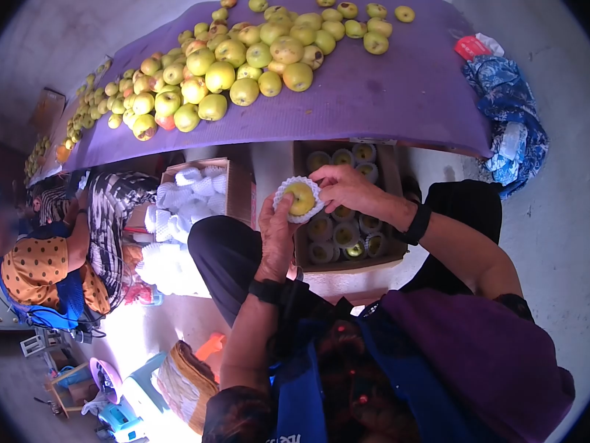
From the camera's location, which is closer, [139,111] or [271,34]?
[271,34]

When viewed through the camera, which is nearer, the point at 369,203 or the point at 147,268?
the point at 369,203

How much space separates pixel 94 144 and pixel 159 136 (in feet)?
1.628

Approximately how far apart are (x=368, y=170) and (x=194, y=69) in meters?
0.583

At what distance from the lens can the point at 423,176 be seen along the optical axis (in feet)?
2.519

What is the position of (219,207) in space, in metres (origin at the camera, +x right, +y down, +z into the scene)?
(-0.223, -0.040, 0.645)

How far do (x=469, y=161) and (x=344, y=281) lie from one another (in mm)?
688

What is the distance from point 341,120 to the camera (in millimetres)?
398

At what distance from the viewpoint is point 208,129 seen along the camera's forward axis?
46.6cm

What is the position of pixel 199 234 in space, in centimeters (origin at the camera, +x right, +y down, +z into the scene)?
(-17.9, 2.5, 40.0)

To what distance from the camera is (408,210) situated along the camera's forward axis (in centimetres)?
29.3

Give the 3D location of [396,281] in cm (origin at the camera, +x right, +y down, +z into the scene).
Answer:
(36.8, 21.7, 74.0)

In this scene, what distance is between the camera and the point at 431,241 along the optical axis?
287 mm

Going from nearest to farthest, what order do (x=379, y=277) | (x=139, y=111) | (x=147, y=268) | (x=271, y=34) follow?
(x=271, y=34), (x=139, y=111), (x=147, y=268), (x=379, y=277)

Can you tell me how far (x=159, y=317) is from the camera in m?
0.888

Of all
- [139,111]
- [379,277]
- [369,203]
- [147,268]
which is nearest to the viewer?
[369,203]

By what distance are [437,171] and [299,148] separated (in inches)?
22.00

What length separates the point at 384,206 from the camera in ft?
1.011

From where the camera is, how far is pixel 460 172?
742 mm

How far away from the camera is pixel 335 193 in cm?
33.8

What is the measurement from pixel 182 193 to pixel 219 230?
33.1 centimetres

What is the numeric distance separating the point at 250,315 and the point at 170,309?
783mm

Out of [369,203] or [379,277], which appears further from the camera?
[379,277]
